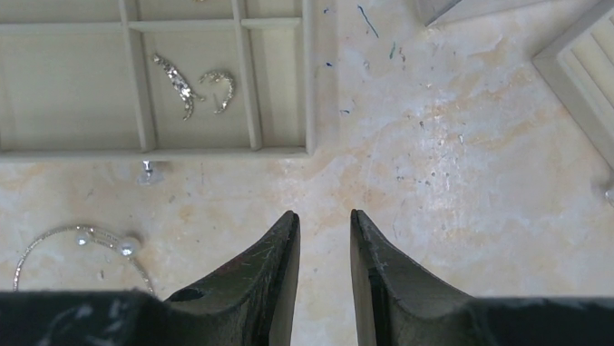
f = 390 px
(1) From the camera's point of view, which way should the gripper move to get away from the jewelry near column 90, row 234, right or left?
Solution: right
(2) Would cropping away the left half of this picture keep the part of the cream divided tray near column 66, row 12 in view?
Solution: no
(3) In a horizontally flipped print of this photo, which half, right or left, should you tell a friend to check for the jewelry near column 90, row 234?
Solution: right
